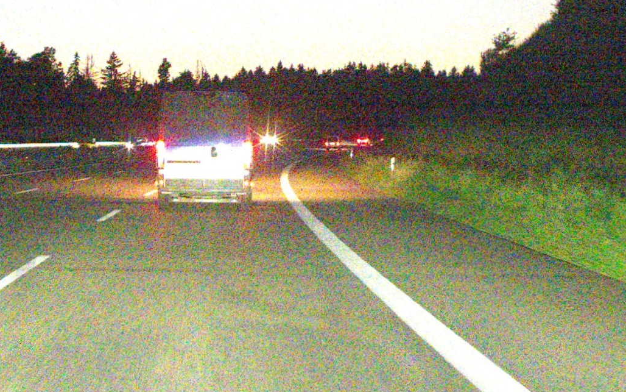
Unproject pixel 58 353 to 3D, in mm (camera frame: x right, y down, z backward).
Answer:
(-1843, 1136, -15076)

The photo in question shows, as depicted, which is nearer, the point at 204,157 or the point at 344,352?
the point at 344,352

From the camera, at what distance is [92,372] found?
1397 cm

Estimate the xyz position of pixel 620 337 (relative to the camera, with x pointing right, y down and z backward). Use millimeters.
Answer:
(2518, 1151, -17279)

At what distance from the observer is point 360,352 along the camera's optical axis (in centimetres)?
1563

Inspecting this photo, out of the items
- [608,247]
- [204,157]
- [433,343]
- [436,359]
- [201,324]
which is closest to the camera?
[436,359]

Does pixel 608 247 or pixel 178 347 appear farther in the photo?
pixel 608 247

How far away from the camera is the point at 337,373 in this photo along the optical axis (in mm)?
14216

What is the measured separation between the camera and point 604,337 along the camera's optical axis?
17.2 meters

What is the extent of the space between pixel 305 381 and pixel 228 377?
515 millimetres

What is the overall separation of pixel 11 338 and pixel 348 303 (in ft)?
15.8

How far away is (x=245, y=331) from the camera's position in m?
17.1

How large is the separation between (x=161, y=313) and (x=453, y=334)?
2991mm

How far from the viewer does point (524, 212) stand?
126ft

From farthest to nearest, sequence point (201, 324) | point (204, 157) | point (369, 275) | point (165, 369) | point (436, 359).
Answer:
point (204, 157), point (369, 275), point (201, 324), point (436, 359), point (165, 369)

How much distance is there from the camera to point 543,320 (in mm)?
18665

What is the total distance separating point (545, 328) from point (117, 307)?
4.09 meters

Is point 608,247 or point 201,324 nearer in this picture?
point 201,324

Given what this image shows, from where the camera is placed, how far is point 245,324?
17.8 m

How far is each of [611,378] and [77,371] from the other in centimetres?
359

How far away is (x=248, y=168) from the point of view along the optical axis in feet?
139

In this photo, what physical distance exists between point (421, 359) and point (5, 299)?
6054 millimetres

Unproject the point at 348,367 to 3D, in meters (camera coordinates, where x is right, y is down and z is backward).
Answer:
(0.25, 1.18, -14.49)
